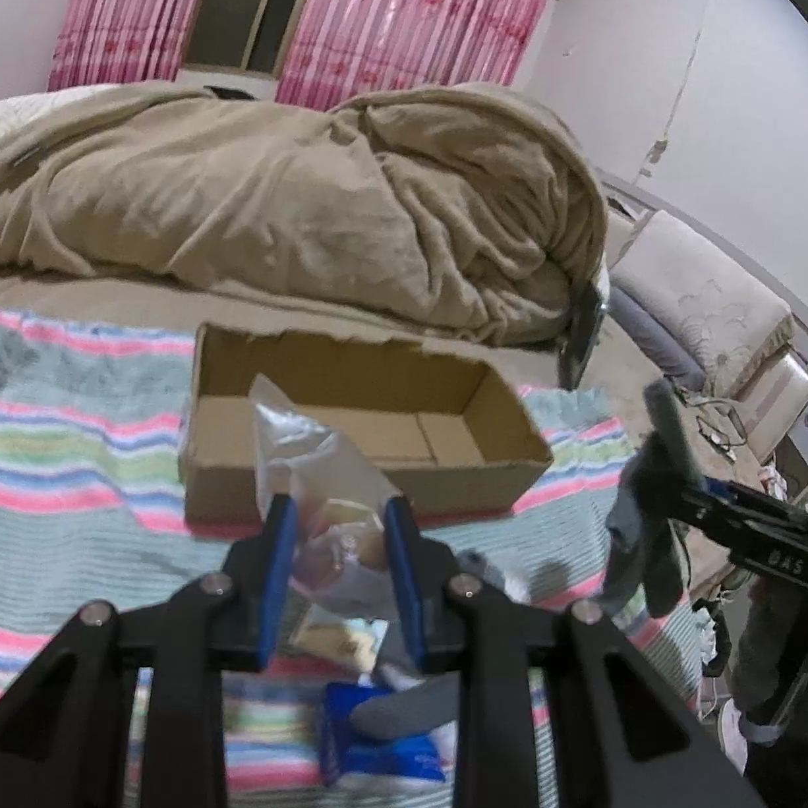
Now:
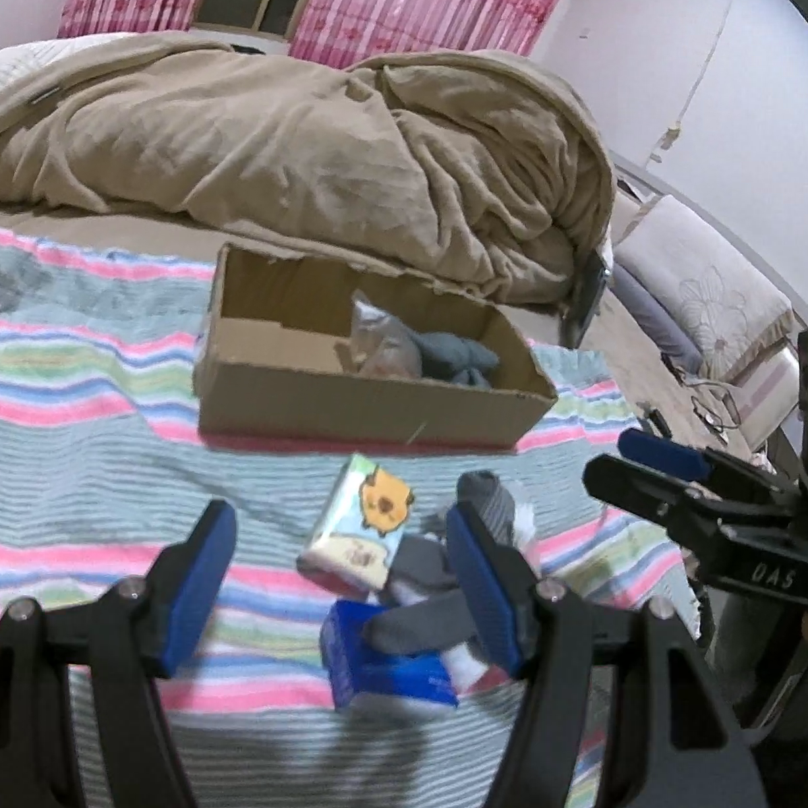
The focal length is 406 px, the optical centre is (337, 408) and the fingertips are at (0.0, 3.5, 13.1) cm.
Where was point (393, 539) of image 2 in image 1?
[380, 627]
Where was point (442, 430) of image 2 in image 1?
[433, 504]
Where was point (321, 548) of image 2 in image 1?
[307, 639]
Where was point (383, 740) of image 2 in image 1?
[366, 804]
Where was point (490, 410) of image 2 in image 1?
[483, 482]
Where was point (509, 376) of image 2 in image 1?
[502, 441]
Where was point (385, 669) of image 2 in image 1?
[372, 750]
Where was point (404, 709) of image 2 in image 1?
[390, 785]
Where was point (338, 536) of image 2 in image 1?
[324, 627]
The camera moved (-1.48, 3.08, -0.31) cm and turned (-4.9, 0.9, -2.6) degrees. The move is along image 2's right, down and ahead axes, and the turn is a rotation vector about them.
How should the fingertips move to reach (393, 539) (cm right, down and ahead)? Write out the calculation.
Same point in image 1: (380, 627)
Lens distortion: too large to triangulate
Depth by eye ≈ 20.9 cm
Right of the camera ≈ 3.0 cm
Down from the camera ≈ 7.0 cm
Offset = (right, down, depth) - fingertips = (3.0, 7.0, 20.9) - (0.0, 3.5, 13.1) = (3.0, 3.5, 7.8) cm
Would the fingertips close on that exact spot? no
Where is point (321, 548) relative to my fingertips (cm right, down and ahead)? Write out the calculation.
Same point in image 1: (307, 639)
Lens distortion: too large to triangulate
Depth by eye ≈ 19.2 cm
Right of the camera ≈ -0.8 cm
Down from the camera ≈ 6.9 cm
Offset = (right, down, depth) - fingertips = (-0.8, 6.9, 19.2) - (0.0, 3.5, 13.1) = (-0.8, 3.4, 6.1) cm
Would the fingertips close on that exact spot? no
